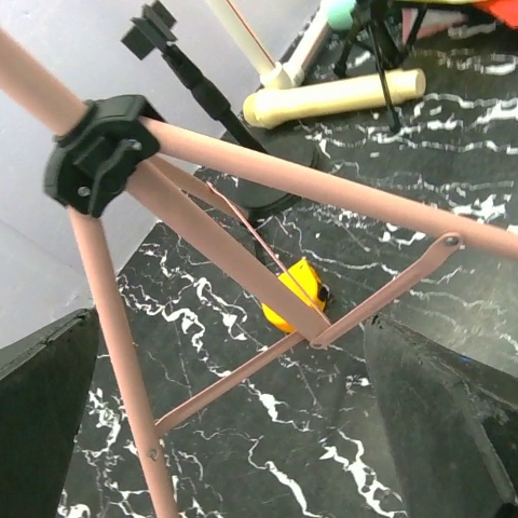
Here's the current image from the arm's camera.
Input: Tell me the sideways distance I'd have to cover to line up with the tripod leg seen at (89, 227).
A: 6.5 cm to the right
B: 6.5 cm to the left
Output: B
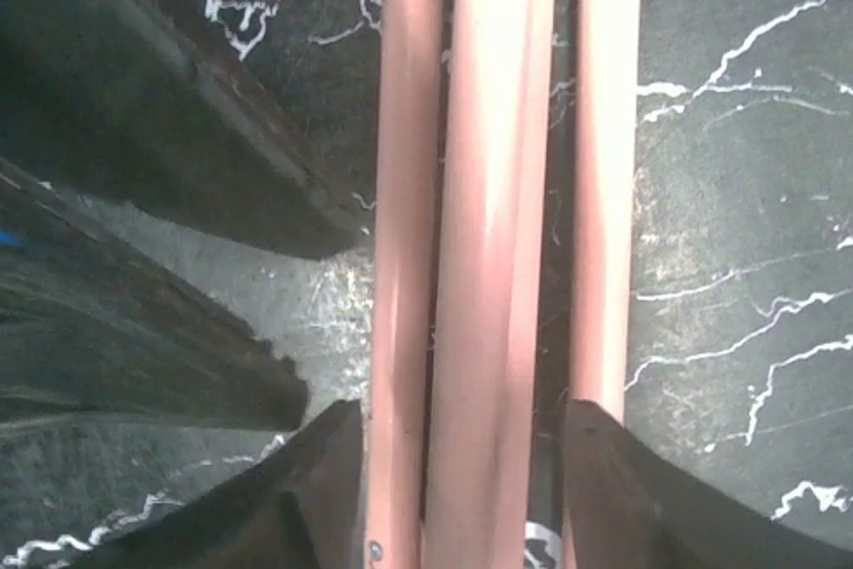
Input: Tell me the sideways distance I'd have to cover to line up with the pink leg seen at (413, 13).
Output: 0.9 cm to the left
